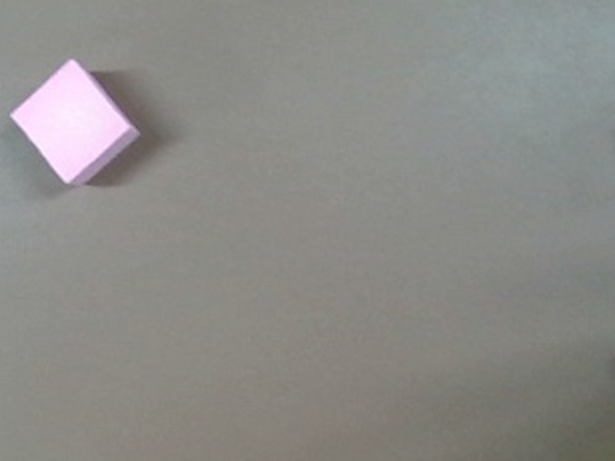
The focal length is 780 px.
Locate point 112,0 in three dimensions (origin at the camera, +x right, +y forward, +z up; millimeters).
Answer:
(-147, 590, 172)

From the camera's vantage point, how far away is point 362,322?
616 mm

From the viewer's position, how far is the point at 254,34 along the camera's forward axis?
1.969 ft

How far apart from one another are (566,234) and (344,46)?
221mm

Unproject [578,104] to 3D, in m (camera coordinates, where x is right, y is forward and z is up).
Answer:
(0.198, 0.622, 0.091)

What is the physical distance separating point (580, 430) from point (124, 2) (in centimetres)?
48.6

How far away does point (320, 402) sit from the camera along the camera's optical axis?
2.021 ft

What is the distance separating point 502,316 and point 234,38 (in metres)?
0.30

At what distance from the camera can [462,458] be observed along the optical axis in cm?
62.7

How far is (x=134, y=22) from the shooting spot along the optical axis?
1.943 ft

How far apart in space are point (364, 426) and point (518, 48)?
0.31m

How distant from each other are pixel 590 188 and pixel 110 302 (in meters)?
0.38

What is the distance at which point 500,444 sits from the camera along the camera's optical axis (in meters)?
0.63

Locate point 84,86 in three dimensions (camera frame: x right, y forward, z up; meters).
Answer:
(-0.153, 0.532, 0.099)

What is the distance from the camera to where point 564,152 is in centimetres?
62.3

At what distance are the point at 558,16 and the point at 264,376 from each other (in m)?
0.34

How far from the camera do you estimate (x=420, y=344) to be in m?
0.62

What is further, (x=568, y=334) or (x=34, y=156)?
(x=568, y=334)

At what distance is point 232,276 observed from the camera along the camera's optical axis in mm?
606
